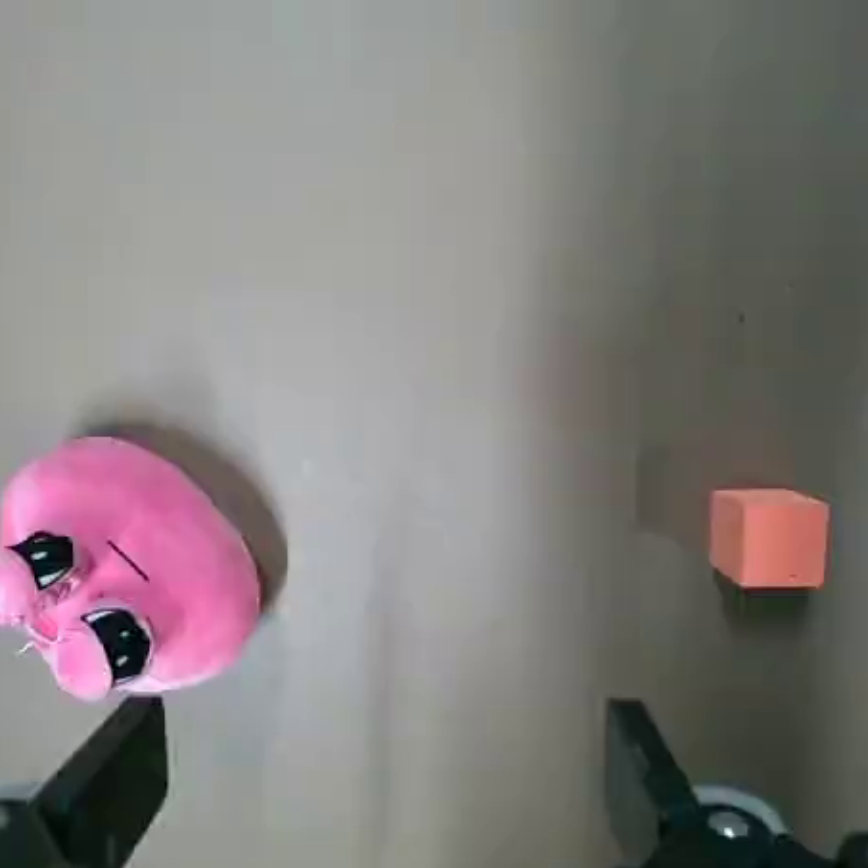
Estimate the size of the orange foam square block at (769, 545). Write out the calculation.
True size ≈ 7.1 cm
Edges: (769, 489), (769, 587)
Size in the image = 587 − 489 = 98 px
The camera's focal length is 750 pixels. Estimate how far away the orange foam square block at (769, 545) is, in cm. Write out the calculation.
Depth = focal length × true size / size in the image = 750 × 7.1 / 98 = 54.3 cm
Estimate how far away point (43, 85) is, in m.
0.54
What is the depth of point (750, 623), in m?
0.60
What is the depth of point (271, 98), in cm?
53.8
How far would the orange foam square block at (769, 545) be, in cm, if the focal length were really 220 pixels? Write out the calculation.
Depth = focal length × true size / size in the image = 220 × 7.1 / 98 = 15.9 cm
